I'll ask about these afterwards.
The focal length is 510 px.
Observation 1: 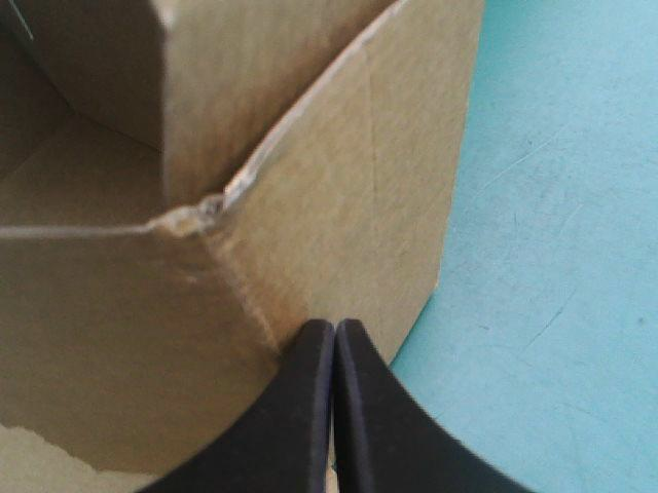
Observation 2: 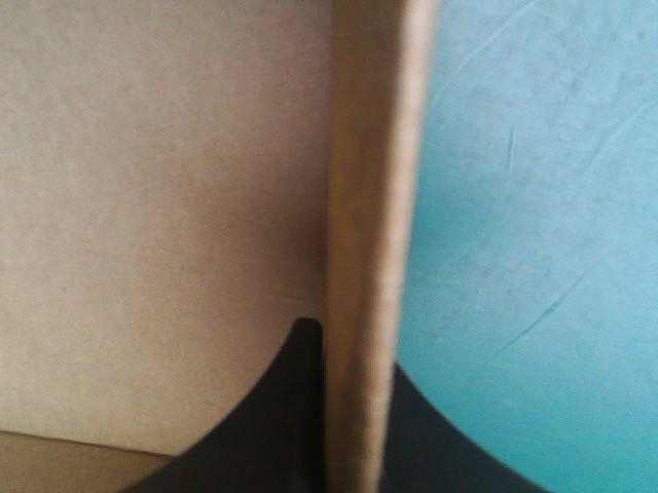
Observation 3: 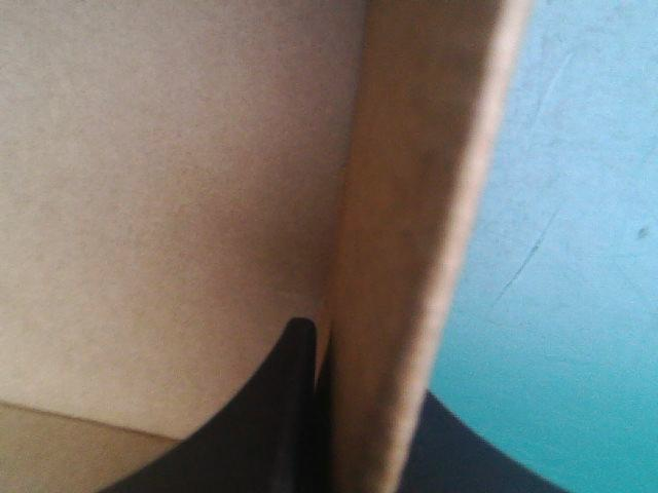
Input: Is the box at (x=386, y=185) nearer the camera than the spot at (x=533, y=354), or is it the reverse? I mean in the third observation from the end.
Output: It's the box at (x=386, y=185).
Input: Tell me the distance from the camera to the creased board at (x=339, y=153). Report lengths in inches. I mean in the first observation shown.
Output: 4.3 in or so.
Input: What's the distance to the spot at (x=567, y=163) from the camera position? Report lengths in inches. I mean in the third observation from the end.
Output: I'd estimate 11.5 in.
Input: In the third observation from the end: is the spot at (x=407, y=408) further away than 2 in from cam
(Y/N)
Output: Y
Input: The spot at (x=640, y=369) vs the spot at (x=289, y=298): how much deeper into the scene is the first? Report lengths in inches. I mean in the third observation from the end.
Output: Estimated 5.0 in.
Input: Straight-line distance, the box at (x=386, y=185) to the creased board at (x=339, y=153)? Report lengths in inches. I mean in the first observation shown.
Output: Estimated: 1.4 in.
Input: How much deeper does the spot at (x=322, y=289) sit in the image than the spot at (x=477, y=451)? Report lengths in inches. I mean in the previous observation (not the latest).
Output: Looks like 3.6 in.
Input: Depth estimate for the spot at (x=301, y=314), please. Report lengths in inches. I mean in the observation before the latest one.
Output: 6.4 in from the camera.
